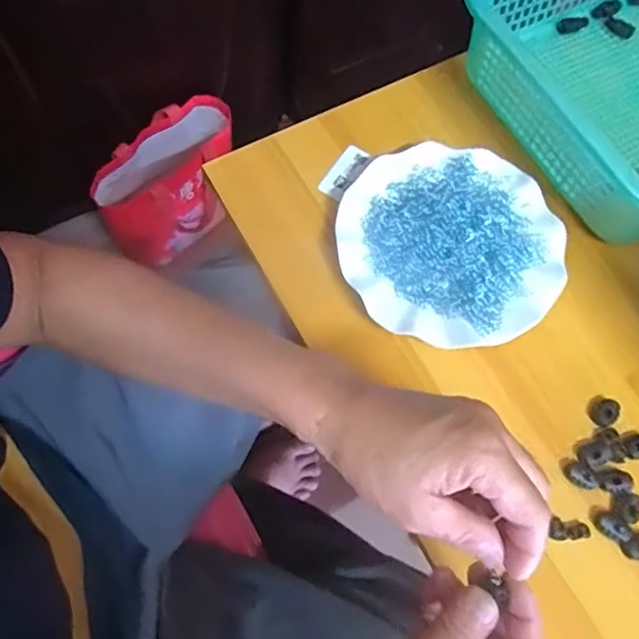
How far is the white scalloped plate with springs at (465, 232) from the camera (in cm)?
49.2
